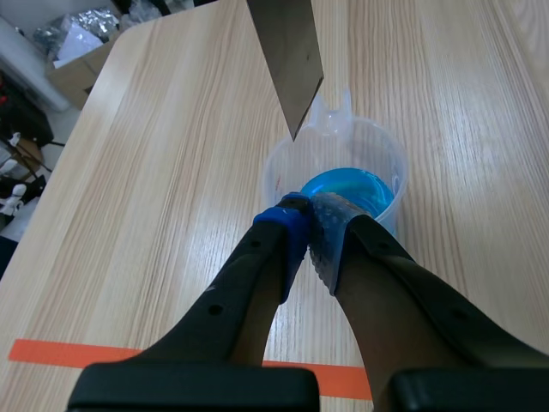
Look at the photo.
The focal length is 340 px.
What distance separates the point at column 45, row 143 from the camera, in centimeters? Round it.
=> It's about 186 centimeters away.
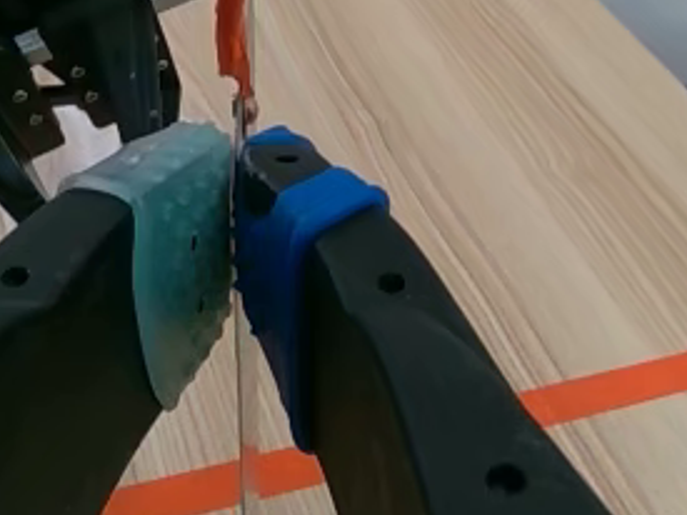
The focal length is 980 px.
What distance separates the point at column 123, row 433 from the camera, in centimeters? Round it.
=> It's about 11 centimeters away.
